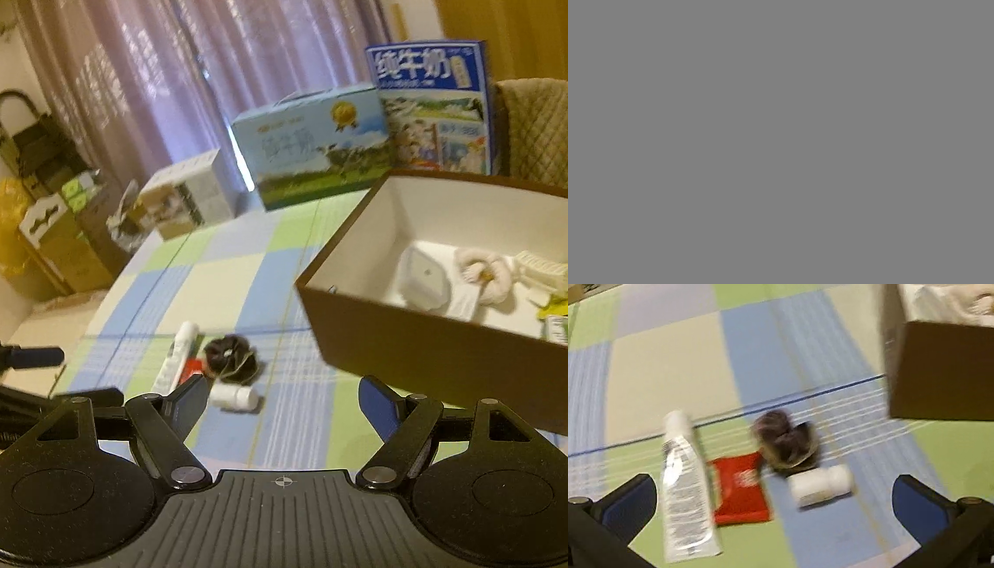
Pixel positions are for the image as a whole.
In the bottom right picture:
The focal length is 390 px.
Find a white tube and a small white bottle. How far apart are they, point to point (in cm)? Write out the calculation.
White tube: at (684, 485), depth ≈ 32.1 cm
Small white bottle: at (821, 487), depth ≈ 30.0 cm
Gap across the image ≈ 11.4 cm
Depth gap = 32.1 - 30.0 = 2.1 cm
Distance = √(gap across the image² + depth gap²) = √(11.4² + 2.1²) = 11.6 cm
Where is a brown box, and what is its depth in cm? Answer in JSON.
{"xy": [968, 376], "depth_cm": 31.3}
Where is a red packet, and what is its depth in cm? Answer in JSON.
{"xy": [742, 491], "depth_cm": 30.6}
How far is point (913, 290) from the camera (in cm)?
51.2
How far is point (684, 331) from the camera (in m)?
0.48
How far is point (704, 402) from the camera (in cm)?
39.8
